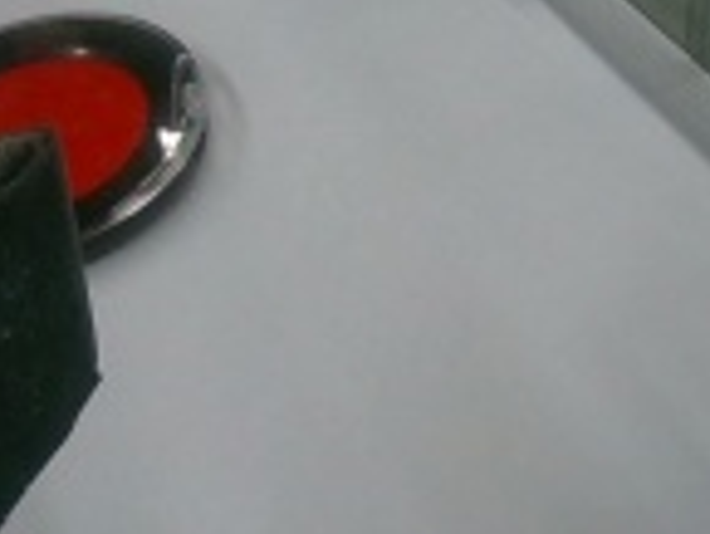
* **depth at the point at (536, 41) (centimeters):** 20.9
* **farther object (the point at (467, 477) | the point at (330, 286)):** point at (330, 286)
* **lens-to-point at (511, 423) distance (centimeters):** 16.0
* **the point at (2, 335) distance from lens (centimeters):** 8.0
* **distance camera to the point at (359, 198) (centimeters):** 19.1
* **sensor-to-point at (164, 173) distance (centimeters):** 19.3
